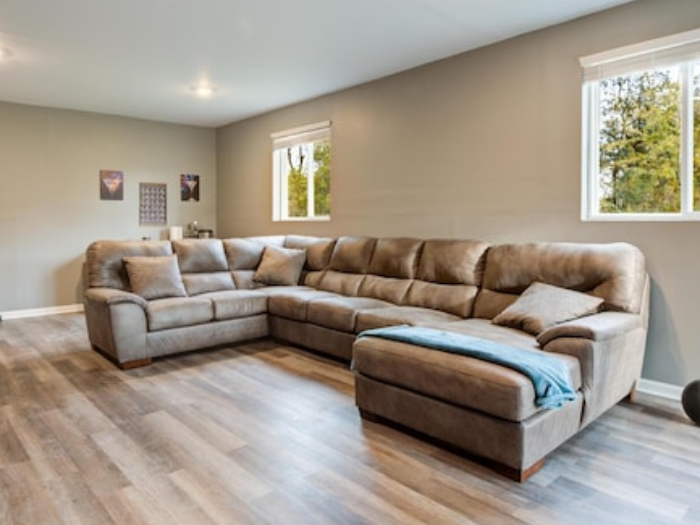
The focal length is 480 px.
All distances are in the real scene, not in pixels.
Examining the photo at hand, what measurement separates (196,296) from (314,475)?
2662mm

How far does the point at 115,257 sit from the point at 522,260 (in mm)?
3485

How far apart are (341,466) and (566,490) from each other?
3.25 ft

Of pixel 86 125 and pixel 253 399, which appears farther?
pixel 86 125

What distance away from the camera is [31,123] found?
5712mm

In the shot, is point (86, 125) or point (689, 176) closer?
point (689, 176)

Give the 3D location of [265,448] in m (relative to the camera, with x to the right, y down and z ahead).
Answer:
(-0.44, 0.95, 2.51)

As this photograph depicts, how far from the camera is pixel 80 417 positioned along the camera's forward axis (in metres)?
2.85

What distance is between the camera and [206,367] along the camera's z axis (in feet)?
12.7

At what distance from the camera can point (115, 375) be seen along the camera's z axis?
363 centimetres

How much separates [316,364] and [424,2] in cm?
283

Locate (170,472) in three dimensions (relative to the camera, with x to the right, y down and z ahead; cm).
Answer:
(-84, 97, 226)

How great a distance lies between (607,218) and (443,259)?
1.22 metres

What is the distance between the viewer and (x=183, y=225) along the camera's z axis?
7.20m

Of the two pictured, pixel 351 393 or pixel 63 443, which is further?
pixel 351 393

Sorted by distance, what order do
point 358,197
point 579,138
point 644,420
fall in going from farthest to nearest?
point 358,197
point 579,138
point 644,420

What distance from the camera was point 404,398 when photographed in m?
2.65

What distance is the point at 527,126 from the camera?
3884 millimetres

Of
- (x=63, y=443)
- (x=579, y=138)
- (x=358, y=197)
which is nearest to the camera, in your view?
(x=63, y=443)

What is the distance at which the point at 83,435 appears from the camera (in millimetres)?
2617

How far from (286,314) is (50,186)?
378 centimetres

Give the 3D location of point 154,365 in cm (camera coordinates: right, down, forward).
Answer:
(-160, 84, 390)

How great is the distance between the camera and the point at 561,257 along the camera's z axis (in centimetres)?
340
